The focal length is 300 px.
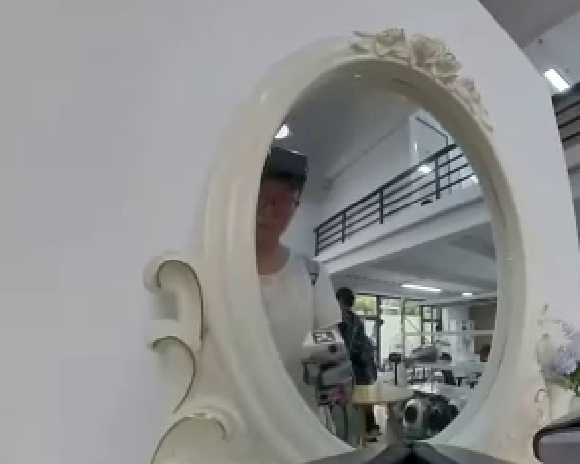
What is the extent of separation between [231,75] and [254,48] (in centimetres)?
5.7

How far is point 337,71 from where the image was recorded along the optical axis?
38.3 centimetres

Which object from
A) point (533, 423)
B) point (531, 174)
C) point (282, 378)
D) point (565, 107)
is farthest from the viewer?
point (565, 107)

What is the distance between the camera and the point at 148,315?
252 millimetres

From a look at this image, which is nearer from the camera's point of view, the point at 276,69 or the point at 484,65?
the point at 276,69

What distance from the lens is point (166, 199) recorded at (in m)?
0.285

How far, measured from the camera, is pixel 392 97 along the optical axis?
45.3cm

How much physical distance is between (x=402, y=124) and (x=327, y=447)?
45.9 cm

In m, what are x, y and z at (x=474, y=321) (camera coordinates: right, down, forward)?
(0.294, 0.141, 0.399)

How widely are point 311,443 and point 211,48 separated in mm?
439

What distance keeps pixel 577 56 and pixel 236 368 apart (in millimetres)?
4420

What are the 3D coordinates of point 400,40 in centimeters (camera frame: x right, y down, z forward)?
(14.6, -30.6, 41.8)

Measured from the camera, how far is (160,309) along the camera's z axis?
25.5cm

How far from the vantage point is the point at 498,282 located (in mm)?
434

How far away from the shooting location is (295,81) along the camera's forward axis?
0.347 meters

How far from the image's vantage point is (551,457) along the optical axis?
10.0cm

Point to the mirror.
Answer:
(366,280)

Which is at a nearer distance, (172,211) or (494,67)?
(172,211)
